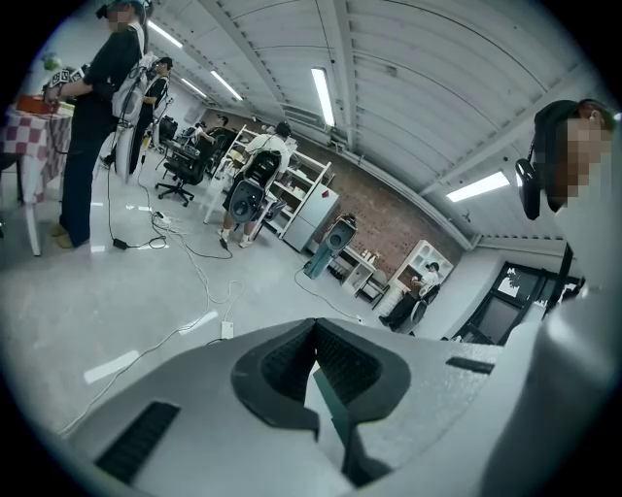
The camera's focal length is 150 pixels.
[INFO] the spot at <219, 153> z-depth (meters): 3.72
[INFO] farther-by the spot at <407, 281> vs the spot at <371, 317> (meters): 0.55
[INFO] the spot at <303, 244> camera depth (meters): 3.08
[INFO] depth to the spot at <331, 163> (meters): 3.46
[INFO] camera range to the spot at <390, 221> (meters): 3.17
